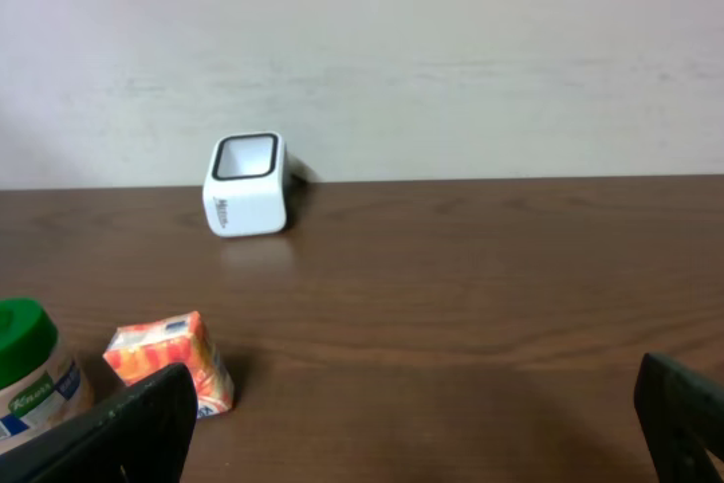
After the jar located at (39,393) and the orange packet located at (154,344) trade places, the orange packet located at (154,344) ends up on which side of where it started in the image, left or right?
Left
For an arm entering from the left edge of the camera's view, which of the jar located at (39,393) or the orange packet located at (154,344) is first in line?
The jar
